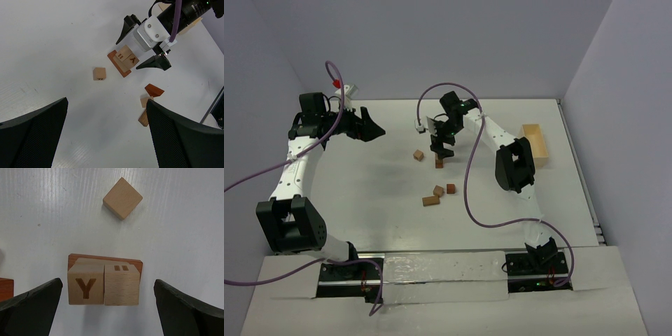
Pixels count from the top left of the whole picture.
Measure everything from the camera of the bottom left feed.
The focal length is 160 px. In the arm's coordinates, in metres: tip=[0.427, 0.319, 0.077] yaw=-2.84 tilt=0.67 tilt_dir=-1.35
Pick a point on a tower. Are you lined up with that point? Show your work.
Tower: pixel (104, 281)
Spot straight below the gripper: (107, 282)
Error right in the image ≈ -0.003 m
Error up in the image ≈ 0.005 m
Image right, in the arm's axes = (cos(yaw), sin(yaw)) = (cos(-2.84), sin(-2.84)) = (-0.955, -0.297)
Image up, in the arm's axes = (-sin(yaw), cos(yaw)) = (0.297, -0.955)
Move = error right * image right + error up * image up = -0.003 * (-0.955, -0.297) + 0.005 * (0.297, -0.955) = (0.004, -0.004) m
New position = tip + move = (0.427, 0.319) + (0.004, -0.004) = (0.431, 0.315) m
Length of the move = sqrt(0.004^2 + (-0.004)^2) = 0.006 m
Lined up (within 0.02 m)? 0.006 < 0.02, so yes
